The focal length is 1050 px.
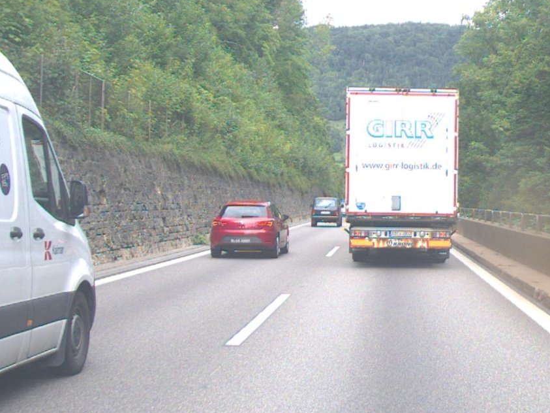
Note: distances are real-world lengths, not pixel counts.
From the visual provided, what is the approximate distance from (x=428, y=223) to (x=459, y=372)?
15422 mm

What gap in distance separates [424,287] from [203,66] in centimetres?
3197

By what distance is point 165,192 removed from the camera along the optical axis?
103 feet

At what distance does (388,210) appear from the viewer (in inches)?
910

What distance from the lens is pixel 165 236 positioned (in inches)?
1177

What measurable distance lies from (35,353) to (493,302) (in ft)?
29.7

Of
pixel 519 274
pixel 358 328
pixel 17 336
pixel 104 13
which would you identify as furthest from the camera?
pixel 104 13

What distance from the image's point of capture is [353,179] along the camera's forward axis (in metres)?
23.1

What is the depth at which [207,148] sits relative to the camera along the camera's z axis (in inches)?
1676

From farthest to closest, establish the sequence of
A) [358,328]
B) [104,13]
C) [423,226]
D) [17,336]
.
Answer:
[104,13] → [423,226] → [358,328] → [17,336]

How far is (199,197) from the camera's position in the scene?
3646 cm

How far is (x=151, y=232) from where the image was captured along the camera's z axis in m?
28.2

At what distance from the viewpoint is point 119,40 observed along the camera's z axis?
33728 millimetres

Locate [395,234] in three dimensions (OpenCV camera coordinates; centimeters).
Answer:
(269, 59, 2344)

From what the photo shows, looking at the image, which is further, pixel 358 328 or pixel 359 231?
pixel 359 231

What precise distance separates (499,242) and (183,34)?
82.7 feet

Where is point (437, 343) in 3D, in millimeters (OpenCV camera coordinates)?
(1746, 1407, 11265)

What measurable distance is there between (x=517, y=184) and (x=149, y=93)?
137 feet

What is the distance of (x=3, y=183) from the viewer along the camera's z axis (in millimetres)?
7631

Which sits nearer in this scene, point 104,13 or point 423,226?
point 423,226

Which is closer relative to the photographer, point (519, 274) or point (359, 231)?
point (519, 274)

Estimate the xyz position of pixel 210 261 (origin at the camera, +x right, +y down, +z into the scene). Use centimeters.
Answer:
(-153, 124, 2570)

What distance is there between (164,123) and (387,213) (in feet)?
44.2
